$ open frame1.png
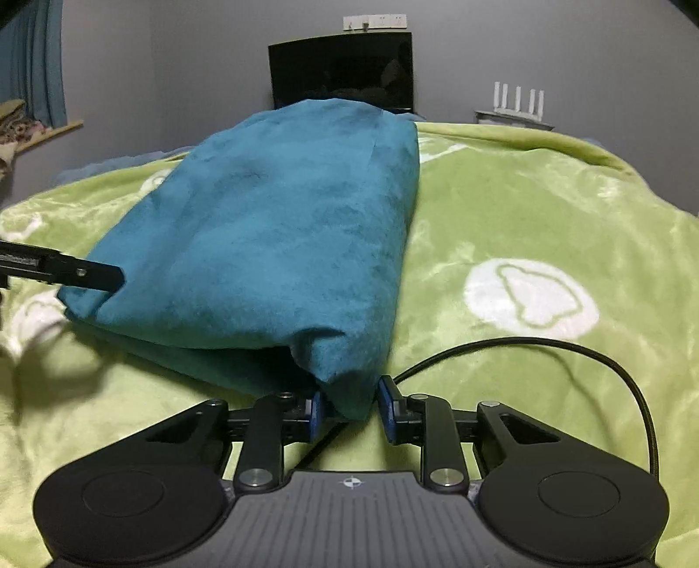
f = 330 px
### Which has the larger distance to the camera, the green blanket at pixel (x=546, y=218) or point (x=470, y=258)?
green blanket at pixel (x=546, y=218)

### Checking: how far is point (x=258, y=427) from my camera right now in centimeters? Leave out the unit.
7.6

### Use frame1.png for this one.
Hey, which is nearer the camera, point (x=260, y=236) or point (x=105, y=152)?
point (x=260, y=236)

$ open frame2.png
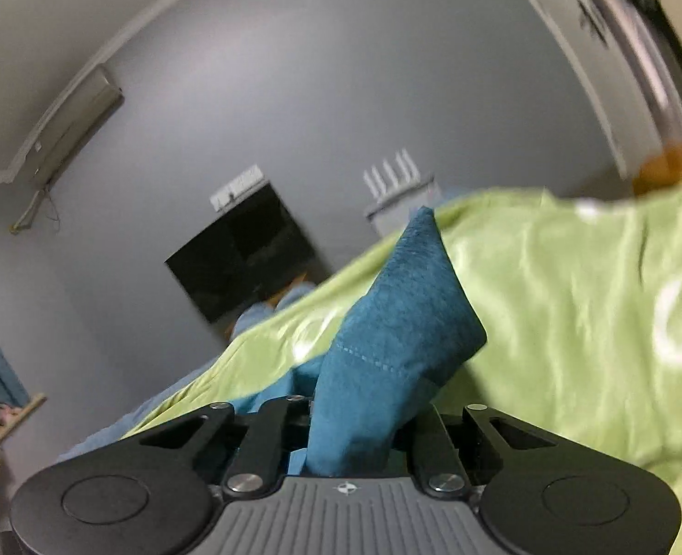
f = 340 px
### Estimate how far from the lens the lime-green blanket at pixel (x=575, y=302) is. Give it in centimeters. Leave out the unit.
26.0

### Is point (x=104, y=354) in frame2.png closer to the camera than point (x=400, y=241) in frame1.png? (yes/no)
No

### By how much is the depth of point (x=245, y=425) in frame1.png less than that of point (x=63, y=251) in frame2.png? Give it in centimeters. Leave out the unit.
189.3

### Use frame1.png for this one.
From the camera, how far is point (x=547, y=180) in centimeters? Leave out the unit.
36.7

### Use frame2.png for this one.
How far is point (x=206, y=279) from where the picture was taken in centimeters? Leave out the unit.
186.0

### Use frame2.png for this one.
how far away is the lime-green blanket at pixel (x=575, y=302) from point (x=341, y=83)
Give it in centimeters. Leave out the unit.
187.4

